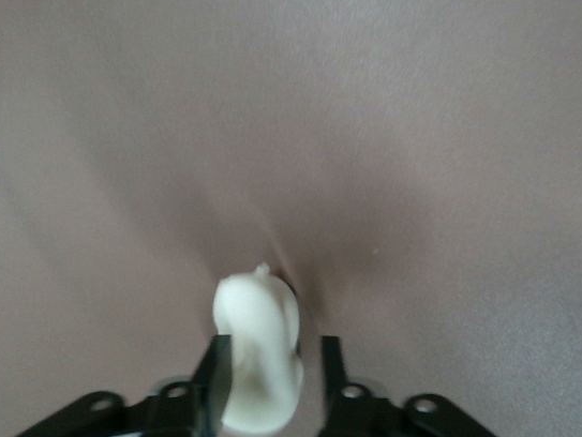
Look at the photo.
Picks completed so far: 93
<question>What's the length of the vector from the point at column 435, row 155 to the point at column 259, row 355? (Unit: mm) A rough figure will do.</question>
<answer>102 millimeters</answer>
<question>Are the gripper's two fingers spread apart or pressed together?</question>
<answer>They are spread apart, with a gap between them.</answer>
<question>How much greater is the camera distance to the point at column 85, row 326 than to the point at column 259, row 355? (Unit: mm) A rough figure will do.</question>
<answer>70 millimeters</answer>
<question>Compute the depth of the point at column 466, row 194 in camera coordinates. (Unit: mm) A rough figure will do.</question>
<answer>162 millimeters</answer>
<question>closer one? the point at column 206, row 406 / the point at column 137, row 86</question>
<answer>The point at column 206, row 406</answer>
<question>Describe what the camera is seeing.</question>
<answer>The camera looks at a plain, slightly textured surface with soft shadows on it. Two gripper fingers reach in from the bottom edge, and a smooth, rounded, lumpy object sits between them.</answer>
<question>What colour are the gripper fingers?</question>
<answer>The gripper fingers are black.</answer>
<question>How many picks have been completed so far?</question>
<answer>93 picks</answer>
